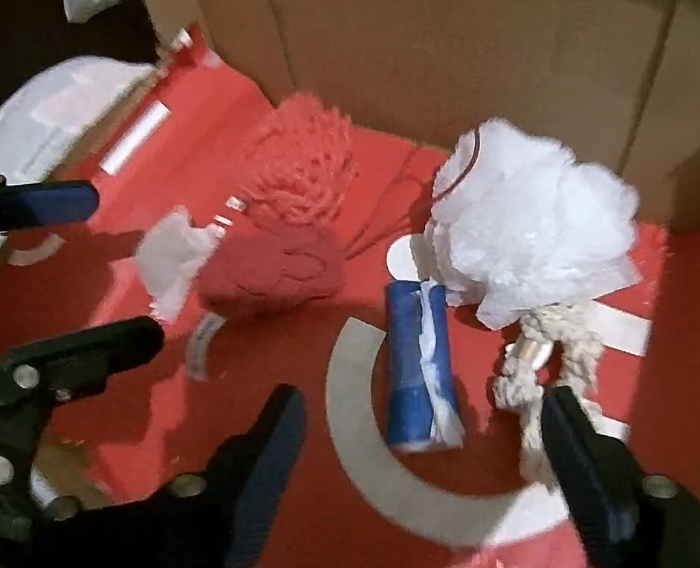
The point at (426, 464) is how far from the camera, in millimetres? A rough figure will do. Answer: 178
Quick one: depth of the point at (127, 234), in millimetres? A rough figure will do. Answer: 258
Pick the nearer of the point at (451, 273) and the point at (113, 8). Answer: point at (451, 273)
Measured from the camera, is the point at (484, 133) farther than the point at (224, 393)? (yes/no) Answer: no
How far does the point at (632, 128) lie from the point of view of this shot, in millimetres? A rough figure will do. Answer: 179
